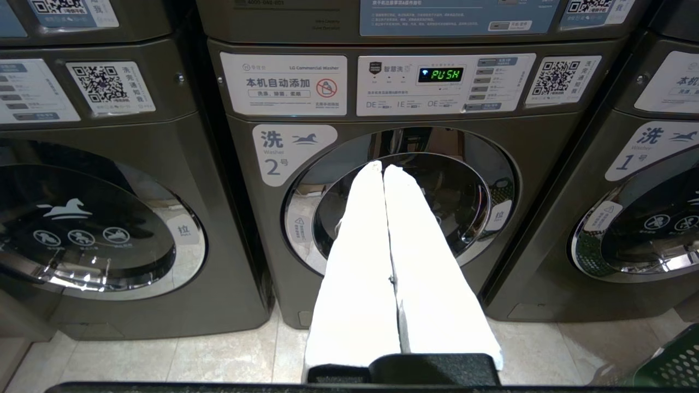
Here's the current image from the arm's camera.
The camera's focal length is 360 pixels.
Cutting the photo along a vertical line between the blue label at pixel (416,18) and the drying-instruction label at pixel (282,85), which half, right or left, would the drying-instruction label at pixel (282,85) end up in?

left

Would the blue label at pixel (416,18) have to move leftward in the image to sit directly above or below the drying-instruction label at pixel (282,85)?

yes

